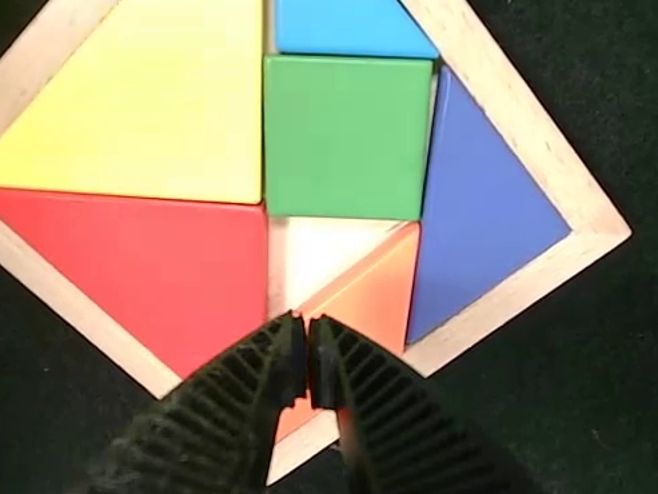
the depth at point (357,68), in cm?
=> It's 12.7cm away.
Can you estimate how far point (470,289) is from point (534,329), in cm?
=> Close to 2.6cm.
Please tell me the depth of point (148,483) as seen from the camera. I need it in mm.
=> Approximately 85mm.
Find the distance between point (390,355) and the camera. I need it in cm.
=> I'd estimate 11.5cm.
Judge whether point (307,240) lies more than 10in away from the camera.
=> no
